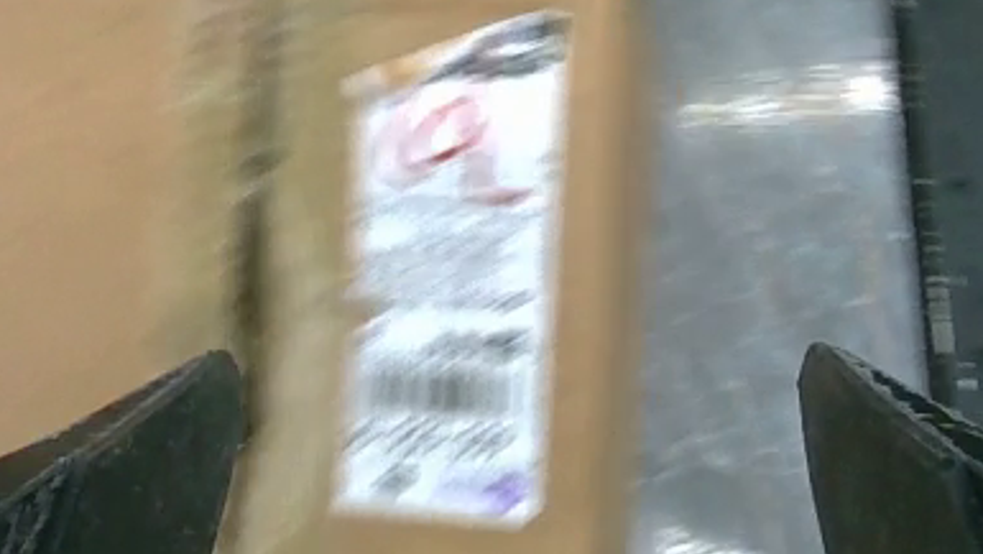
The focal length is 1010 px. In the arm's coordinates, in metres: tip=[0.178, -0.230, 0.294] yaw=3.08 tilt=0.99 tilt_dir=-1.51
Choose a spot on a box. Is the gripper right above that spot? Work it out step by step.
Box: at (289, 95)
Spot straight below the gripper: (603, 366)
Error right in the picture ≈ -0.081 m
Error up in the picture ≈ 0.072 m
Picture right, in the arm's axes = (cos(yaw), sin(yaw)) = (cos(3.08), sin(3.08)) = (-0.998, 0.062)
Picture up, in the arm's axes = (-sin(yaw), cos(yaw)) = (-0.062, -0.998)
Move = error right × picture right + error up × picture up = -0.081 × (-0.998, 0.062) + 0.072 × (-0.062, -0.998) = (0.076, -0.077) m
Target = tip + move = (0.178, -0.230) + (0.076, -0.077) = (0.254, -0.307) m
Distance to move = √(0.076² + (-0.077)²) = 0.108 m
Lined up (within 0.02 m)? 0.108 ≥ 0.02, so no
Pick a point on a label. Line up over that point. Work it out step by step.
Label: at (458, 121)
Spot straight below the gripper: (603, 366)
Error right in the picture ≈ -0.035 m
Error up in the picture ≈ 0.063 m
Picture right, in the arm's axes = (cos(yaw), sin(yaw)) = (cos(3.08), sin(3.08)) = (-0.998, 0.062)
Picture up, in the arm's axes = (-sin(yaw), cos(yaw)) = (-0.062, -0.998)
Move = error right × picture right + error up × picture up = -0.035 × (-0.998, 0.062) + 0.063 × (-0.062, -0.998) = (0.031, -0.065) m
Target = tip + move = (0.178, -0.230) + (0.031, -0.065) = (0.209, -0.295) m
Distance to move = √(0.031² + (-0.065)²) = 0.072 m
Lined up already (within 0.02 m)? 0.072 ≥ 0.02, so no
